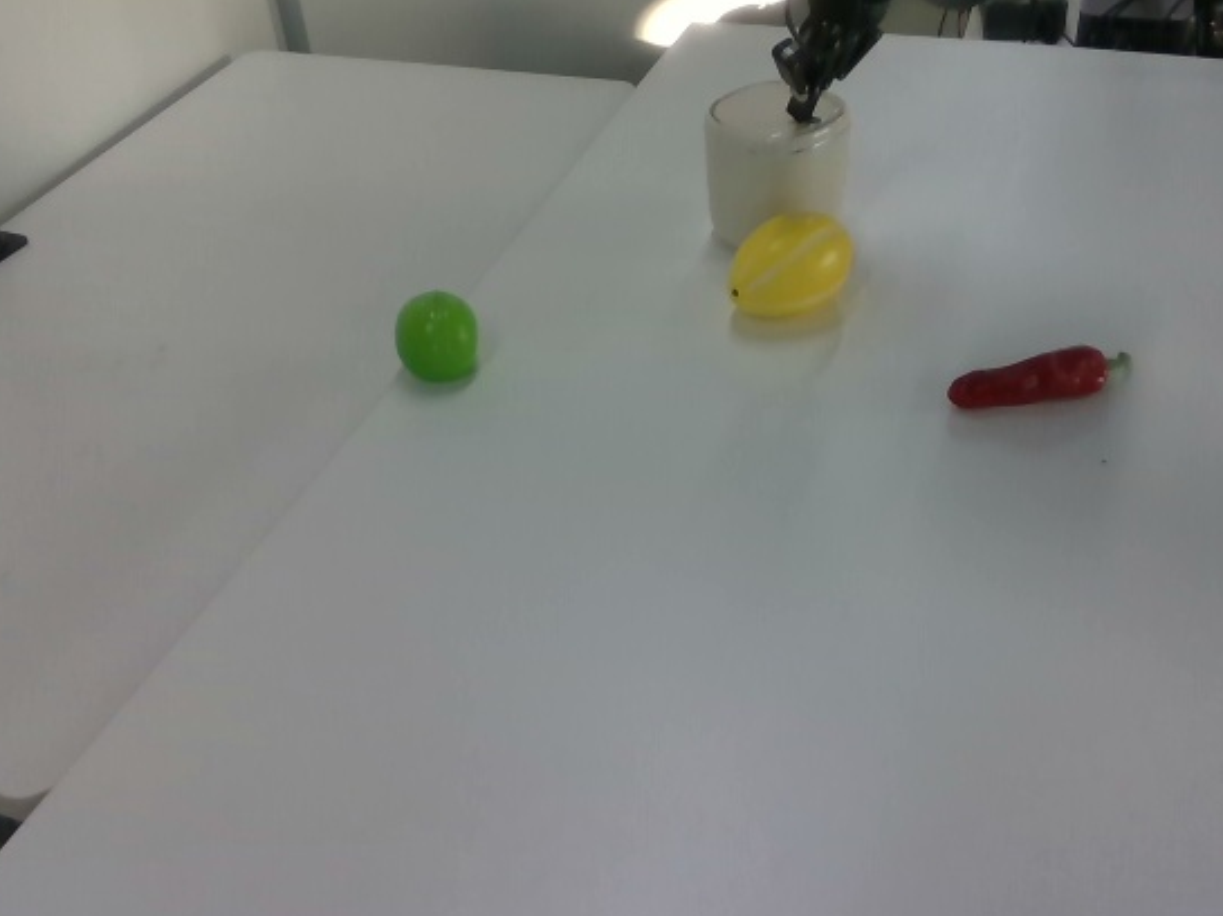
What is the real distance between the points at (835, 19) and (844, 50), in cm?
6.2
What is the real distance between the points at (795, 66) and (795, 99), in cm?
7.8
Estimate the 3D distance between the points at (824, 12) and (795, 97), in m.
0.11
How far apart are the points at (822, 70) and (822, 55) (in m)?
0.02
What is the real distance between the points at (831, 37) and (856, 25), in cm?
3.5
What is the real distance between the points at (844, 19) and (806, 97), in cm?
11.3
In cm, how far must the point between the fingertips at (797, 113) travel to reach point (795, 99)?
2.6
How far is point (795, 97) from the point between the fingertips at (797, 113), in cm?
2.8
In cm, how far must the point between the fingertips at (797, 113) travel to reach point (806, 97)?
3.0
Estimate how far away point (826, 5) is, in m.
1.20
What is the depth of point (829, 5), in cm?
120.1
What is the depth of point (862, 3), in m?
1.19
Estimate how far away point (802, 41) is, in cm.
123.0
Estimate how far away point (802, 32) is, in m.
1.23
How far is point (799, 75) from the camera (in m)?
1.25
